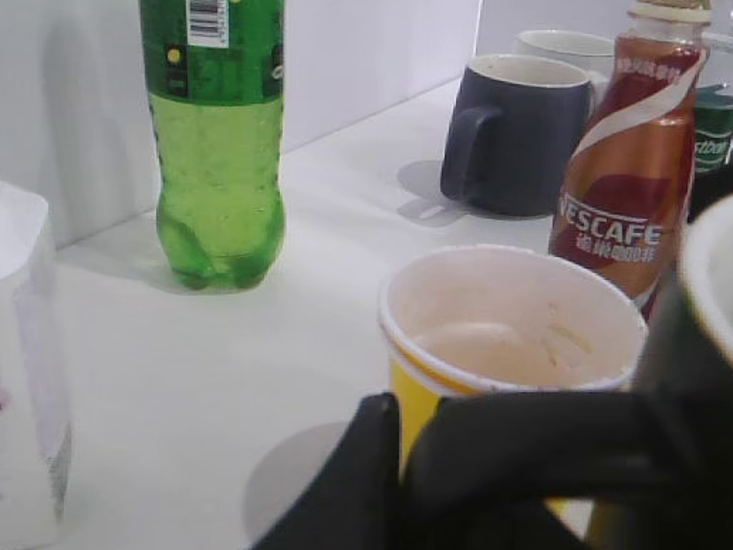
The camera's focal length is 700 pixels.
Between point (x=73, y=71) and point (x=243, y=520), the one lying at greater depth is point (x=73, y=71).
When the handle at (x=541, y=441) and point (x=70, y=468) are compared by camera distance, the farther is point (x=70, y=468).
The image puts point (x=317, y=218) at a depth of 41 centimetres.
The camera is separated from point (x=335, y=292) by 34 centimetres.
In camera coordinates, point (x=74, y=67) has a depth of 35 centimetres.
